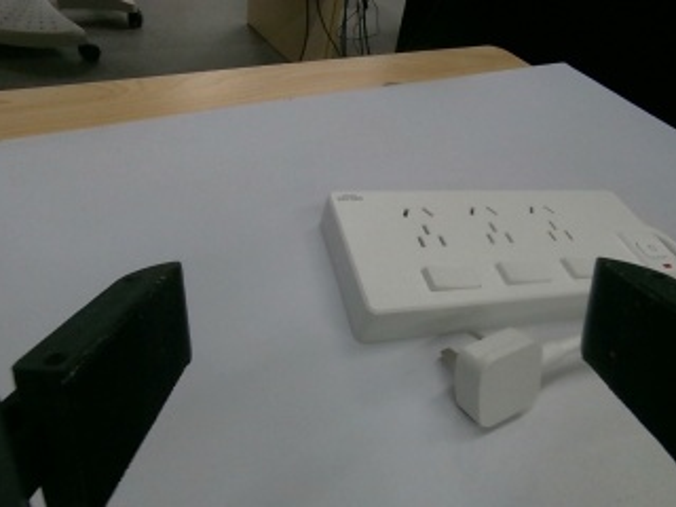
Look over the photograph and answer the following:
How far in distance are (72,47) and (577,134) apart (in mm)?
1705

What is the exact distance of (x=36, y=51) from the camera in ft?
4.92

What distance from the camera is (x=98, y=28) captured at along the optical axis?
1.69 metres

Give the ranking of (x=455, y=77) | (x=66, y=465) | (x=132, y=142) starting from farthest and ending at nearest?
(x=455, y=77), (x=132, y=142), (x=66, y=465)

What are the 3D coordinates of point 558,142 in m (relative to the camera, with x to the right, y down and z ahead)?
(0.200, -0.100, 0.413)

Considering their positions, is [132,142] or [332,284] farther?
[132,142]

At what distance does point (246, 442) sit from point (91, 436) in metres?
0.12

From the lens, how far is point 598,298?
0.09 m

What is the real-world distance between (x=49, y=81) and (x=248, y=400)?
1.58m

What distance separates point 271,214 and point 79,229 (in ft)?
0.34

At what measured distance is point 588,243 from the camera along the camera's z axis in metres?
0.27

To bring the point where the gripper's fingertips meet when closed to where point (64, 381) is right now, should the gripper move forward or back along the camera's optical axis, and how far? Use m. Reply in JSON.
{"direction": "back", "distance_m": 0.053}

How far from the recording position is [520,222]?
27.5 cm

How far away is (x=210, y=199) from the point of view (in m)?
0.27

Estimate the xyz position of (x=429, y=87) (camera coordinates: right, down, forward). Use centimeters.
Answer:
(8.8, -15.9, 43.9)

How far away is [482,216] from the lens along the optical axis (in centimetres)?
27.2

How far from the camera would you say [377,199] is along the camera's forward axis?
263 millimetres

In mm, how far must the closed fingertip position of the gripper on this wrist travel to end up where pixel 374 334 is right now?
111

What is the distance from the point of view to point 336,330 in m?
0.23

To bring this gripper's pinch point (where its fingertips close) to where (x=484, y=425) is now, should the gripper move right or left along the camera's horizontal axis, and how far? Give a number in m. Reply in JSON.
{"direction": "right", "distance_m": 0.054}

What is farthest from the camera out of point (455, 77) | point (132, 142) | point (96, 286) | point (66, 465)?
point (455, 77)

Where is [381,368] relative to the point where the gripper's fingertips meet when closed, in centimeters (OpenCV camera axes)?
(1.1, 4.7, 10.2)

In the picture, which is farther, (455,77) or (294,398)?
(455,77)

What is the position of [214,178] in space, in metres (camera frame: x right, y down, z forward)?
(-0.077, -0.047, 0.287)

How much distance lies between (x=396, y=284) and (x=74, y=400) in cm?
17.1

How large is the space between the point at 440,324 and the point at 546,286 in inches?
2.47

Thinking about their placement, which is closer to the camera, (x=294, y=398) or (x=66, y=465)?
(x=66, y=465)
